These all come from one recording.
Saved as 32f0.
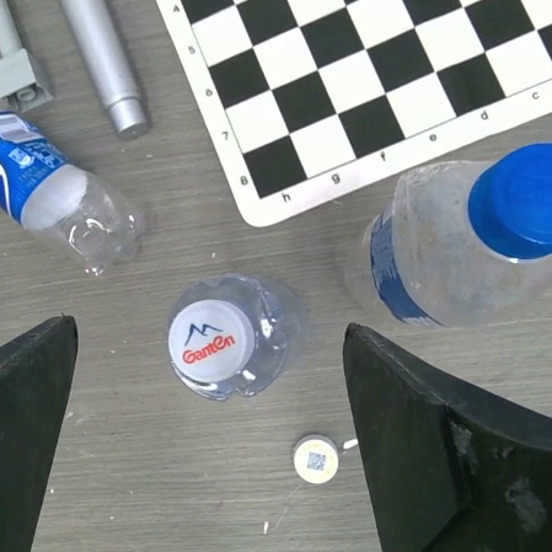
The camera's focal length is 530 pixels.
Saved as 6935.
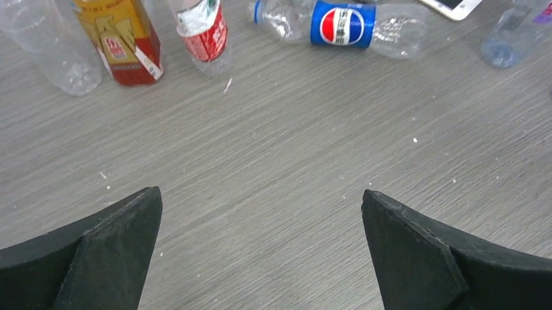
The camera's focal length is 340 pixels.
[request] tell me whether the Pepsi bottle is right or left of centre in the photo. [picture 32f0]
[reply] left
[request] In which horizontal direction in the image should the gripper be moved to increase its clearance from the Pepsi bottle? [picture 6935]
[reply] left
